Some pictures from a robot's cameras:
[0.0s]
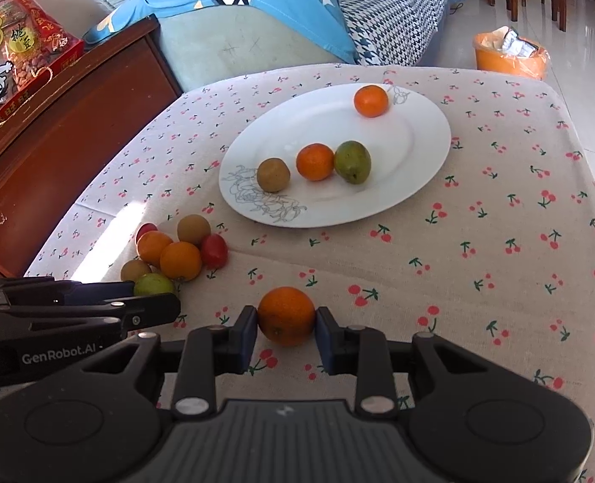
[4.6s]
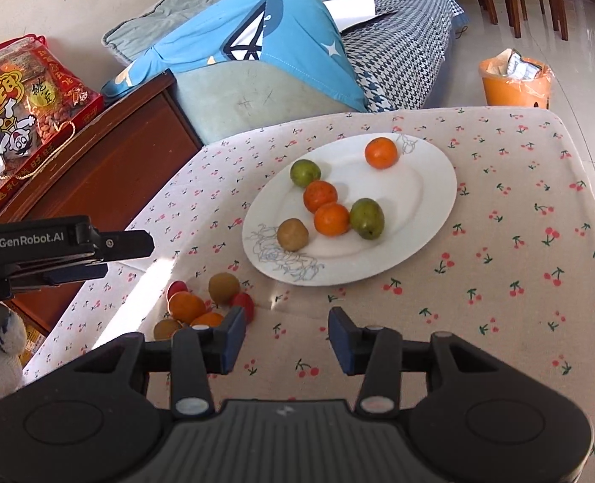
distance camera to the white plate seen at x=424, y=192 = 25.1 cm
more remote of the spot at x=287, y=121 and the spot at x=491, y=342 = The spot at x=287, y=121
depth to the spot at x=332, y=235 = 25.5 cm
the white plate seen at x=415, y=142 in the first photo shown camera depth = 23.4 cm
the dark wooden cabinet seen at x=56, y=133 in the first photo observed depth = 33.8 cm
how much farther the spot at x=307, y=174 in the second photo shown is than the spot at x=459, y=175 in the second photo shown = 5.6 cm
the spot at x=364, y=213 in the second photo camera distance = 23.4 cm
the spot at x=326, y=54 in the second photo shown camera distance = 36.1 cm
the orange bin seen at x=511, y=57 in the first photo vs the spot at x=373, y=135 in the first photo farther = The orange bin seen at x=511, y=57 in the first photo
